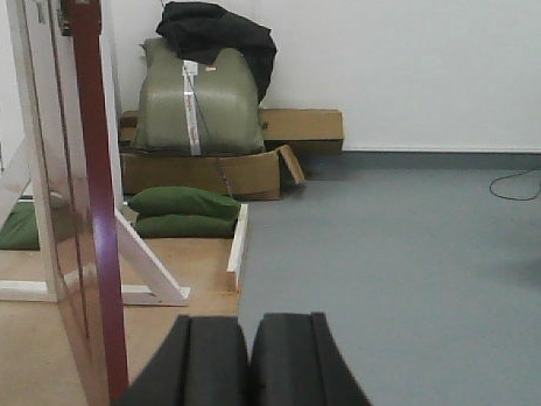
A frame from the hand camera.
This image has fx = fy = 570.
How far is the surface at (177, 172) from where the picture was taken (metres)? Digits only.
2.79

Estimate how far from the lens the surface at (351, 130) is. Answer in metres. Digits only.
3.29

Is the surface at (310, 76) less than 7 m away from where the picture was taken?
yes

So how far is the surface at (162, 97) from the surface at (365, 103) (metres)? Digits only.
1.16

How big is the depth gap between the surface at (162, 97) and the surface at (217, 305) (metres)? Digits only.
0.82

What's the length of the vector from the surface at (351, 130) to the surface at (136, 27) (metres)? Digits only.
1.31

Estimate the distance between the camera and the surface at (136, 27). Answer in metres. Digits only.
3.12

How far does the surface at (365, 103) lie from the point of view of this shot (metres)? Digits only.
3.22

